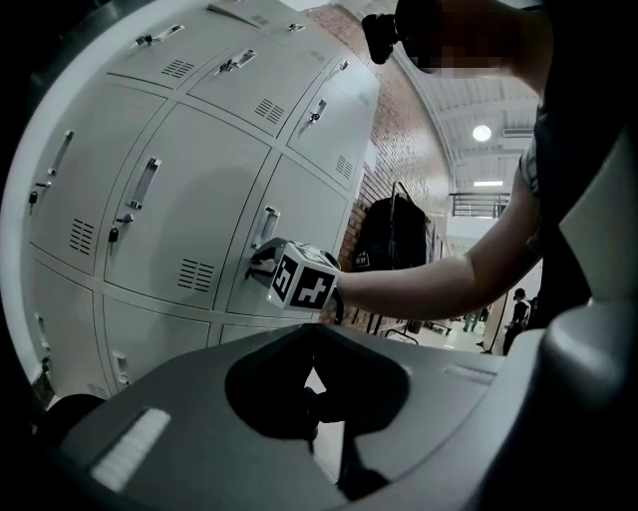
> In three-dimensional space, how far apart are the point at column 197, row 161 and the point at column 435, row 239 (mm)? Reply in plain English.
approx 1620 mm
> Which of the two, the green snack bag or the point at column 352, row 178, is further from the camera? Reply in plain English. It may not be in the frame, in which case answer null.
null
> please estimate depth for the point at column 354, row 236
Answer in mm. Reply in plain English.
The camera is 1196 mm from the point at column 354, row 236.
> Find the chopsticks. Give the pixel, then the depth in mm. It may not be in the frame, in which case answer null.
null
